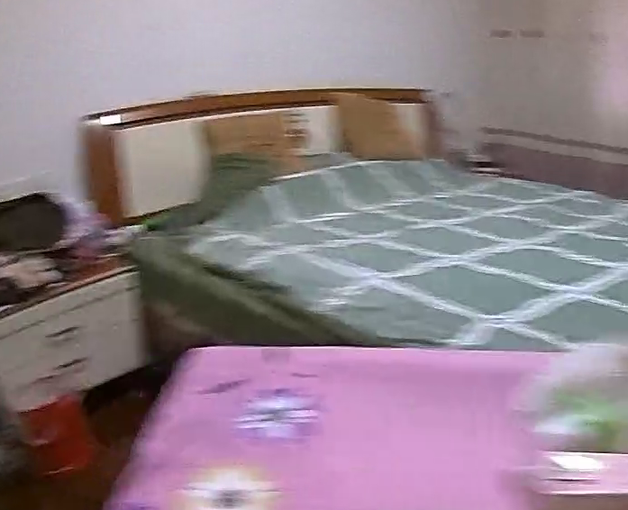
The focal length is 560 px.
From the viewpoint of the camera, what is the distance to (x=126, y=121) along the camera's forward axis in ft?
6.960

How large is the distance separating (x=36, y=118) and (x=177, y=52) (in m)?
0.648

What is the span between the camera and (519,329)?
0.938 m

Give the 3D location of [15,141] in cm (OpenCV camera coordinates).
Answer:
(-116.6, -49.1, 189.8)

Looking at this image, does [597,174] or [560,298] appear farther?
[597,174]

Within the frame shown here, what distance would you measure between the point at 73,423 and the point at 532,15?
3306 millimetres

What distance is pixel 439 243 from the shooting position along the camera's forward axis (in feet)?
5.097

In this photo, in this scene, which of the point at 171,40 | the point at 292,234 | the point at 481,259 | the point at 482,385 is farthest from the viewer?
the point at 171,40

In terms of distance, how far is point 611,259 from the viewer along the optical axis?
4.412 ft

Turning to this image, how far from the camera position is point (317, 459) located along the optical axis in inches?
14.03

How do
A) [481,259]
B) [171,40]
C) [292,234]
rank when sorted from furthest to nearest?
1. [171,40]
2. [292,234]
3. [481,259]

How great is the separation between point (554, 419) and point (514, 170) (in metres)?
3.337

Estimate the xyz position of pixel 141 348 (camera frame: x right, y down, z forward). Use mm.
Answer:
(-626, 300, 1914)

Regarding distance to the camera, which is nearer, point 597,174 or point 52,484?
point 52,484

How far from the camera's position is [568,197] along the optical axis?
224.2 centimetres

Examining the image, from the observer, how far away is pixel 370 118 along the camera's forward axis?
8.895ft

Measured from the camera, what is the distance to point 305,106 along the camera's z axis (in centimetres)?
260.8

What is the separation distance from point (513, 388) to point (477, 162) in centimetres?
331.3

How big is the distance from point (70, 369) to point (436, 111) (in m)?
2.412

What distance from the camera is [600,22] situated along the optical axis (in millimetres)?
2811

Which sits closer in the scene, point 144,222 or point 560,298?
point 560,298

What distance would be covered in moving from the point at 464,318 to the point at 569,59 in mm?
2703

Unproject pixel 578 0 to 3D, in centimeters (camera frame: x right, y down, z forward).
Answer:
(146.1, -166.0, 288.9)
